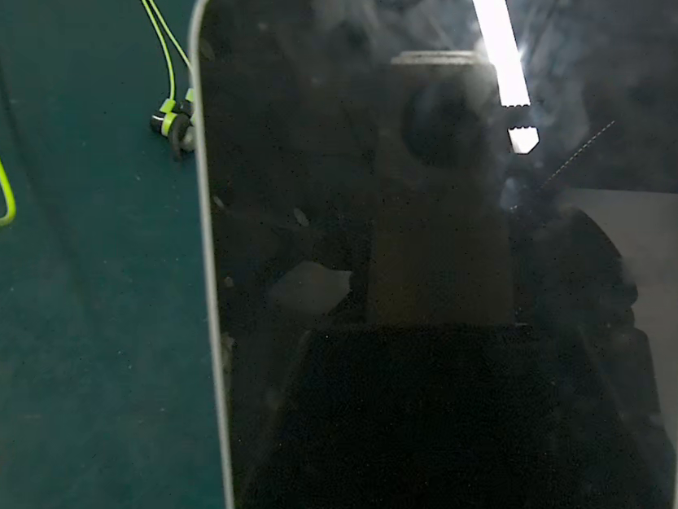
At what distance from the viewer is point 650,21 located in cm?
7.0

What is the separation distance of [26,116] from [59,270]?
0.07 metres

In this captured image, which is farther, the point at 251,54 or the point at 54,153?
the point at 54,153

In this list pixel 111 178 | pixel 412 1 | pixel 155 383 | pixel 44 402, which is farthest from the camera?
pixel 111 178

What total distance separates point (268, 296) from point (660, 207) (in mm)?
60

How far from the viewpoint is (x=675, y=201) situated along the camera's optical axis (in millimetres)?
74

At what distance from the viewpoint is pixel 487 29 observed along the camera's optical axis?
2.97 inches

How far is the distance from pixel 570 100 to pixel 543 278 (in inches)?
1.00

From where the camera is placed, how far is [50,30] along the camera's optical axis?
0.32 metres

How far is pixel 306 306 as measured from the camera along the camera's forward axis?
0.08 m

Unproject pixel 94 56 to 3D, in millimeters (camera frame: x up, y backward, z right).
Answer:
(101, -326, -127)

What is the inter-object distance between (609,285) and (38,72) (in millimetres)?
311

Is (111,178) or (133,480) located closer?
(133,480)

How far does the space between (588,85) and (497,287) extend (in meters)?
0.03

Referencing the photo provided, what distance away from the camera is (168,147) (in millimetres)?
329

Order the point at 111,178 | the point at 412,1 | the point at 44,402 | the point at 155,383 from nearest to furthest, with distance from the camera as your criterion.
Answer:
the point at 412,1 < the point at 44,402 < the point at 155,383 < the point at 111,178

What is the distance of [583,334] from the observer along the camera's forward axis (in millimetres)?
79

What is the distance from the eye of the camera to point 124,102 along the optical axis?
0.33 m

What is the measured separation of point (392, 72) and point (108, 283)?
0.24 m

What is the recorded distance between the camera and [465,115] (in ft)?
0.26

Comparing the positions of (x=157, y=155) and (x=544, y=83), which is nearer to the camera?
(x=544, y=83)

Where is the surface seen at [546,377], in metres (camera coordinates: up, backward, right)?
(-0.018, -0.081, 0.033)

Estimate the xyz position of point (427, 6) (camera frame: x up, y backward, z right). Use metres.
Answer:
(0.033, -0.076, 0.013)
